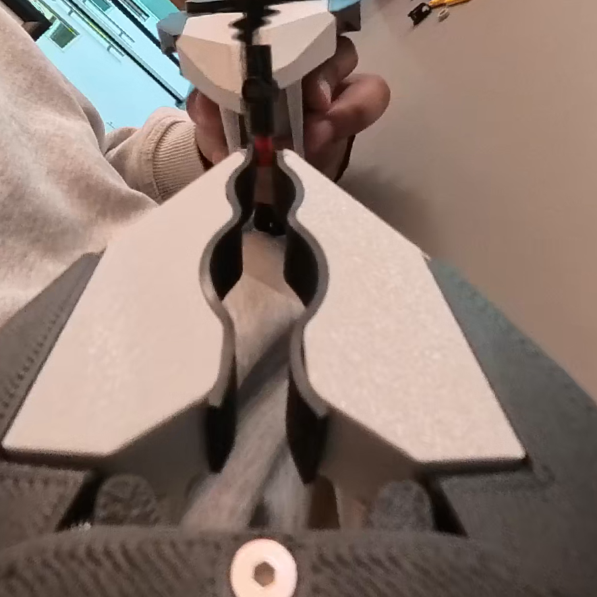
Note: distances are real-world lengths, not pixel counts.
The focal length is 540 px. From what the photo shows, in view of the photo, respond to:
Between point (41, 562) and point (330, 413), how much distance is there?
3.5cm

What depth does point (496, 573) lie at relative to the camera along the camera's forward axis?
0.057 metres

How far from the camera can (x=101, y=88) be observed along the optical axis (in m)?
4.144

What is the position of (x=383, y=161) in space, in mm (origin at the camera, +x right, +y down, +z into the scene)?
(45, -77, 289)

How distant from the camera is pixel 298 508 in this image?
193 millimetres

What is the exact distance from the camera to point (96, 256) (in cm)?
9.3

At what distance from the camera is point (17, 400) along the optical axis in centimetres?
7.1

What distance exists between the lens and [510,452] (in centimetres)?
7.1

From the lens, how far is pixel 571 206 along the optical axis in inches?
7.29

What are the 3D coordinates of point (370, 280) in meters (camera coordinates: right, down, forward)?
(0.012, -0.004, 0.091)

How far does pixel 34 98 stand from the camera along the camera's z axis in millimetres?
301
